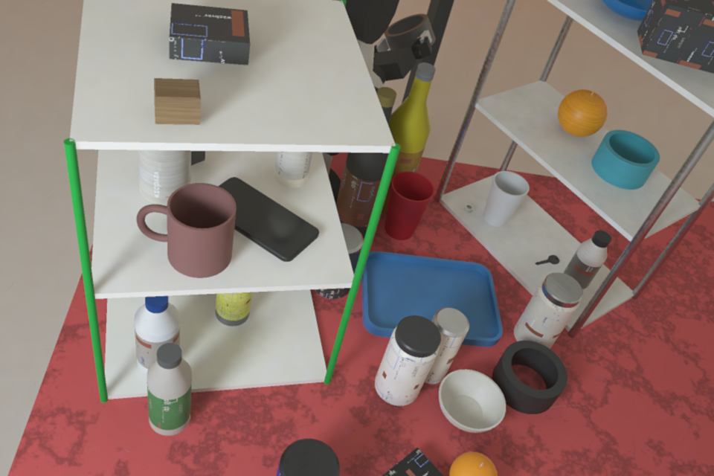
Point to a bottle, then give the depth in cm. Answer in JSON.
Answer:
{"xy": [155, 329], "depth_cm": 92.9}

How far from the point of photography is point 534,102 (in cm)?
125.6

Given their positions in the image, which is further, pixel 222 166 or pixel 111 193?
pixel 222 166

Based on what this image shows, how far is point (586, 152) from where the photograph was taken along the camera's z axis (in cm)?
117.8

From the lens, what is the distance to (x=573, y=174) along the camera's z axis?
1129mm

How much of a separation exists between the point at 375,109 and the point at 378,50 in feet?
2.200

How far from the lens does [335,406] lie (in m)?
1.032

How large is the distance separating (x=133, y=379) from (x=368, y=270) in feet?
1.424

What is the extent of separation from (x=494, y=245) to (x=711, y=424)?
46.6 centimetres

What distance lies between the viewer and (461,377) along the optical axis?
107.8cm

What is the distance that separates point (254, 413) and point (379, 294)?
12.11 inches

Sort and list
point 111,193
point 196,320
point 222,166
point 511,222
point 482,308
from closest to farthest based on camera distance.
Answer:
point 111,193 < point 222,166 < point 196,320 < point 482,308 < point 511,222

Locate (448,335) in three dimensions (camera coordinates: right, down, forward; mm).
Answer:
(130, 139, 995)

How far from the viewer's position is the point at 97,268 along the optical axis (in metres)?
0.831

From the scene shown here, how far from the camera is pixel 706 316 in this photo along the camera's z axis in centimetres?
130.9

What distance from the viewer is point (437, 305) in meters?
1.200

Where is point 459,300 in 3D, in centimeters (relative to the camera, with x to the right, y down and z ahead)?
(17.7, 10.9, 121.6)

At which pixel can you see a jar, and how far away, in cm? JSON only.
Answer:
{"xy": [549, 309], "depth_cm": 109.1}

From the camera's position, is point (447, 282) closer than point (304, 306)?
No
